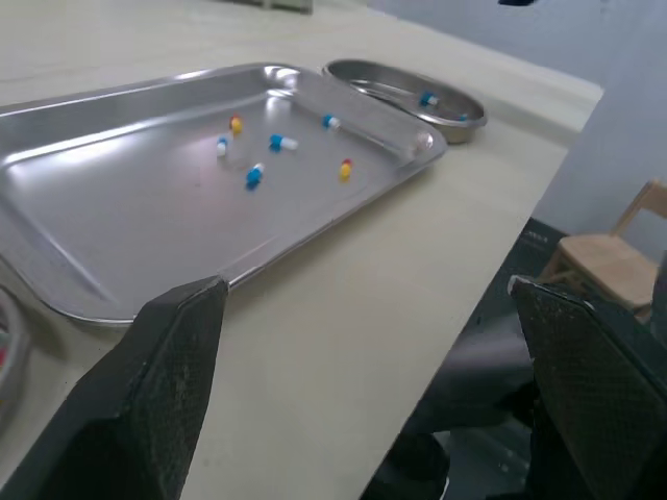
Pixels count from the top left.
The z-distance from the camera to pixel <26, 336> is 6.2 in.
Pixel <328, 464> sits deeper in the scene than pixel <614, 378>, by 3.4 in.
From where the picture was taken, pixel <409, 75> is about 18.2 in away.
